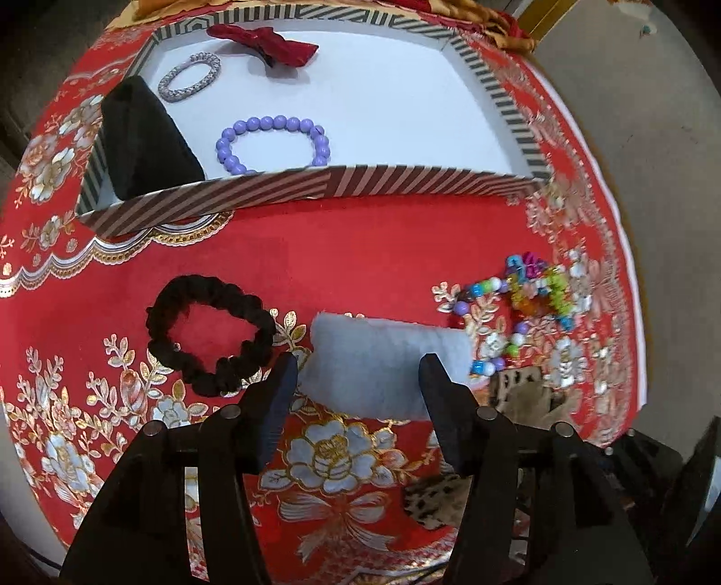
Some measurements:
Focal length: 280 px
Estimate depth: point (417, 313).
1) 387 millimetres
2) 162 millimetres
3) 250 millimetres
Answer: 2)
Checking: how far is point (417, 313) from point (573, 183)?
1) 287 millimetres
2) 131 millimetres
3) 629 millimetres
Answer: 1)
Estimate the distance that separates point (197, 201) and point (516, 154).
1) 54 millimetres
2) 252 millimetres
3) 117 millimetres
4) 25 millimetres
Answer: 2)
